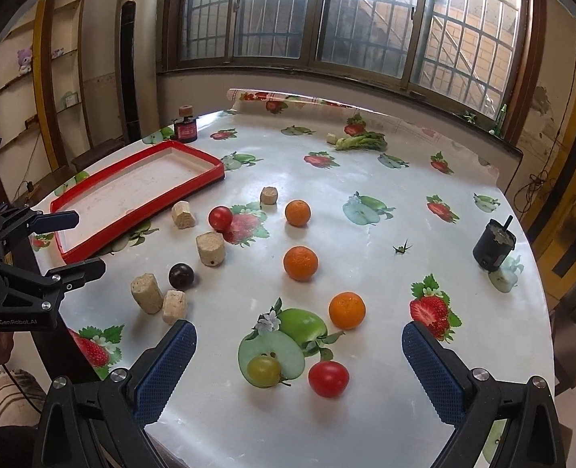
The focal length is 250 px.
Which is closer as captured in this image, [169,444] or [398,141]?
[169,444]

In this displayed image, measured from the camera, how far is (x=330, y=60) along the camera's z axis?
1.32 meters

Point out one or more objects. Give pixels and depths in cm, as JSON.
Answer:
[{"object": "green tomato", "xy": [264, 371], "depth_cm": 17.2}, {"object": "black pot", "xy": [494, 245], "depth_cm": 27.8}, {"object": "empty red tray", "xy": [203, 157], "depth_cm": 42.9}, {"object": "dark plum", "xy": [181, 276], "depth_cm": 23.2}]

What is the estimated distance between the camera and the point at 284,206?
0.37 meters

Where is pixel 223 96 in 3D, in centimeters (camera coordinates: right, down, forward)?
(-48.9, -103.5, 161.5)

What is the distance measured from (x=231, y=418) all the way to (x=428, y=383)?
156mm

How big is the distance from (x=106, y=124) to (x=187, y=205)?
2221 mm

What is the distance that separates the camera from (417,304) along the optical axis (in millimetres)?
249

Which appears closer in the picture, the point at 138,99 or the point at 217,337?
the point at 217,337

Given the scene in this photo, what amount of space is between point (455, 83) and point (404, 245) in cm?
145.5

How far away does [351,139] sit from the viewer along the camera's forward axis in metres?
0.56

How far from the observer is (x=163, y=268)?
0.26 meters

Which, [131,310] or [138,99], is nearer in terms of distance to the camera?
[131,310]

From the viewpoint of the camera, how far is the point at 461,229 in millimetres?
373

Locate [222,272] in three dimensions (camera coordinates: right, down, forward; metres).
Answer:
(-0.073, 0.042, 0.265)

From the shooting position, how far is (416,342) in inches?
3.49

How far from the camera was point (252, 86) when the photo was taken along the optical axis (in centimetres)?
148.2

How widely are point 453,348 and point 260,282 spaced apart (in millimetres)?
229
